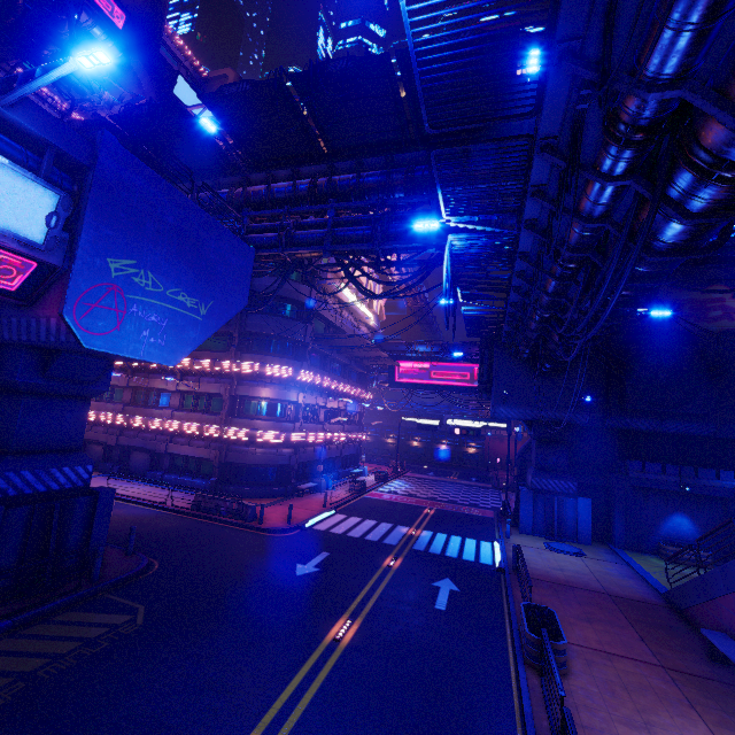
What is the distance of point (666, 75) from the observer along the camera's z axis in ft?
16.6

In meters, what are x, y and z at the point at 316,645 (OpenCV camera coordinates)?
(-1.42, 7.76, 10.23)

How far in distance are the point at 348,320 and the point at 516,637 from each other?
30028 mm

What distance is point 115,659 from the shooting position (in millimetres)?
8930

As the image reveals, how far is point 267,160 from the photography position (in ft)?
62.5

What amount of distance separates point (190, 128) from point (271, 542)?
20.3 metres

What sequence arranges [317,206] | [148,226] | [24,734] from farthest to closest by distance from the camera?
[317,206] → [148,226] → [24,734]

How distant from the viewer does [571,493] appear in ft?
76.4

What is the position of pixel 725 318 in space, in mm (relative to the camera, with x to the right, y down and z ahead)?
(23165, -3161, 23797)

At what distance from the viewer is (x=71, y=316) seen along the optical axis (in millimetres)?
9859

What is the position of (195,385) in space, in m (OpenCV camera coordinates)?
(-12.91, 1.34, 27.62)

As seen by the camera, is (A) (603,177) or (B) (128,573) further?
(B) (128,573)

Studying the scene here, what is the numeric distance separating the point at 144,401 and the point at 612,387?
34421 millimetres

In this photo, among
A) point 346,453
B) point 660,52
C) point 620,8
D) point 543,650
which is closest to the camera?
point 660,52

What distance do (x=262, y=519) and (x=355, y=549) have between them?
552 centimetres

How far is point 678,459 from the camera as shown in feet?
76.5

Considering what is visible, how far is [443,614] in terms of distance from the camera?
1262 cm

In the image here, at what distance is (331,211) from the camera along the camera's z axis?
17875mm

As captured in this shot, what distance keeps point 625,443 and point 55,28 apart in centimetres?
3764

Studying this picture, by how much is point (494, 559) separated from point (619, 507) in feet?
30.9

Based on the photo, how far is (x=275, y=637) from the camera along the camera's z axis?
10414 mm

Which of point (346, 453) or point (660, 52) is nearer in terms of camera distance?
point (660, 52)

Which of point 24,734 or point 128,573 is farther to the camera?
point 128,573
